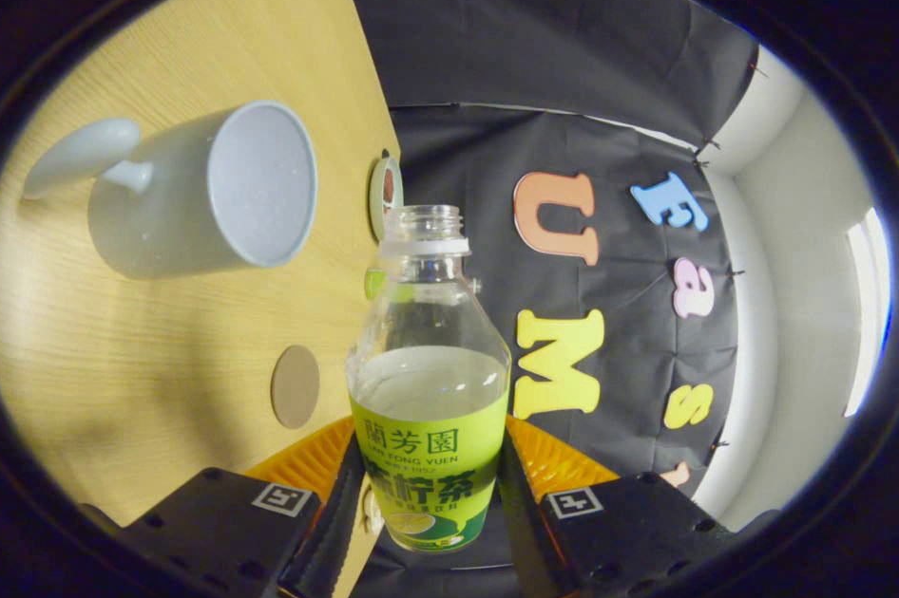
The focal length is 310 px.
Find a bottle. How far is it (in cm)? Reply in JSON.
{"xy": [430, 359], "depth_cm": 9.5}
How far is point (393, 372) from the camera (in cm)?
9.4
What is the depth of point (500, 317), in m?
0.765
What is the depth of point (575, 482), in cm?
7.4
